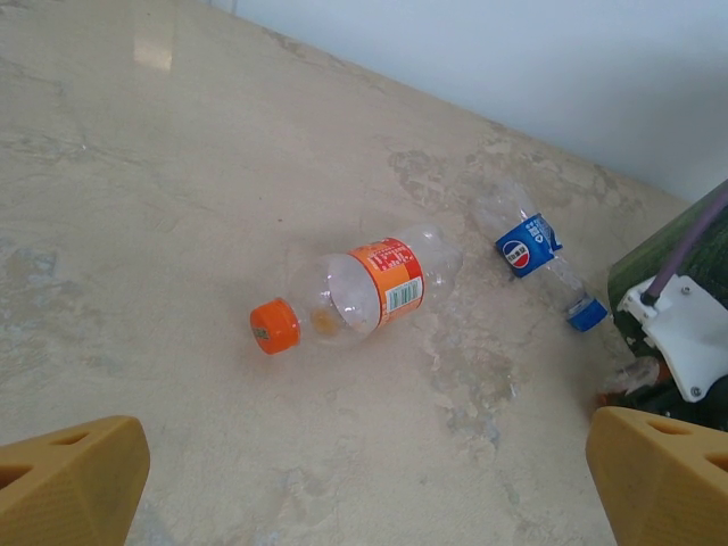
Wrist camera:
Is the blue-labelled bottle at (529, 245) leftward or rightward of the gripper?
right
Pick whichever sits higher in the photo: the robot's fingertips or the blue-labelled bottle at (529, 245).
the blue-labelled bottle at (529, 245)
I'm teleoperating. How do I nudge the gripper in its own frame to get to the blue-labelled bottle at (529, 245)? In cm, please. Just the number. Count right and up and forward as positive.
[14.8, -8.1, 29.6]
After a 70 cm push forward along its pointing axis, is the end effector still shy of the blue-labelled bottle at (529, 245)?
no
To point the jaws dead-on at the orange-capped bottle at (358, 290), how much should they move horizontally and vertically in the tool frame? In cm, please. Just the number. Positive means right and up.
[-0.3, -6.3]
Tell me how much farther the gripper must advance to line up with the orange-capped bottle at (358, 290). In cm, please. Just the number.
17.7
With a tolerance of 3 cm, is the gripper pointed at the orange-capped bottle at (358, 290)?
no
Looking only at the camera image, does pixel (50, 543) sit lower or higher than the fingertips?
lower
